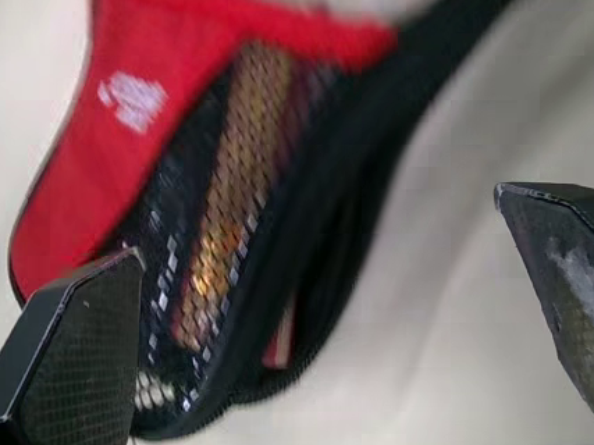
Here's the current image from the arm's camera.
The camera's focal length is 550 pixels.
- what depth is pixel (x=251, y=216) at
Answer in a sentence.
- Pixel (x=251, y=216) appears at a camera distance of 14.0cm.
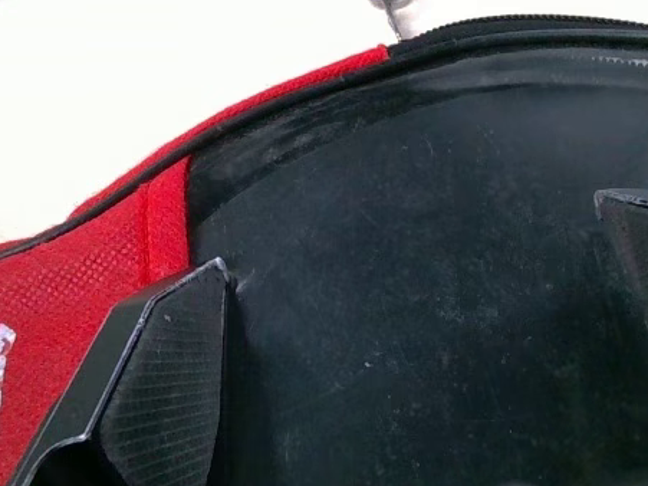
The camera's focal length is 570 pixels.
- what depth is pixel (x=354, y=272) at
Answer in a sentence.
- Pixel (x=354, y=272) appears at a camera distance of 10.9cm.
